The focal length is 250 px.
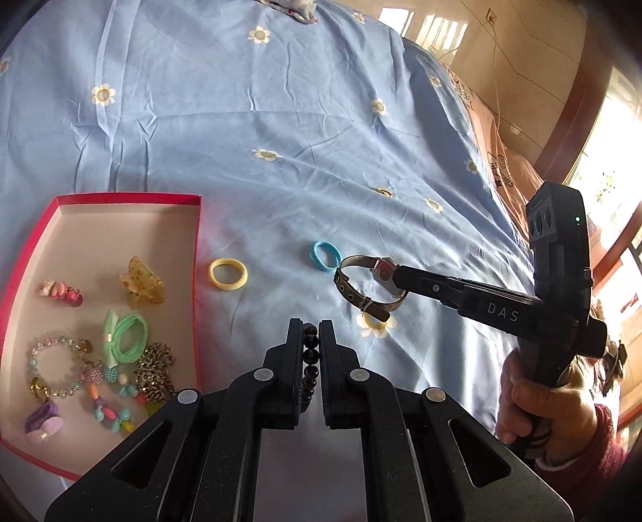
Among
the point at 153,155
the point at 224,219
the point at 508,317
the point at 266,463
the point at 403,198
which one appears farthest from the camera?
the point at 403,198

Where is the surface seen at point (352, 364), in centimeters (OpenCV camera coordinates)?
(1.6, 3.8, 8.8)

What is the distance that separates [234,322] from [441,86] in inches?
33.53

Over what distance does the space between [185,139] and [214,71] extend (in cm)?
15.4

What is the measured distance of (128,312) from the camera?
17.1 centimetres

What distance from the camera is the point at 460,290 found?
0.439ft

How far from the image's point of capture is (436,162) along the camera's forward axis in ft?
1.899

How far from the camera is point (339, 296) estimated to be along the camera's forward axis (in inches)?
9.80

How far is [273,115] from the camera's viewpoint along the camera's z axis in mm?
413

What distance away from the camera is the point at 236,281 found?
0.229 metres

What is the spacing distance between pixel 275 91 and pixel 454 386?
1.808ft

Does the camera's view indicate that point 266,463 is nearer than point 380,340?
Yes

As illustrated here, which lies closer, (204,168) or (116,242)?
(116,242)

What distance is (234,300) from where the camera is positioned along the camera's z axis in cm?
21.5

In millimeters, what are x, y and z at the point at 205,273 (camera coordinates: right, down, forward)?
(-102, 9, 227)

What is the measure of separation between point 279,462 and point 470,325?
25.3cm

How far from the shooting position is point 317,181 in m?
0.363

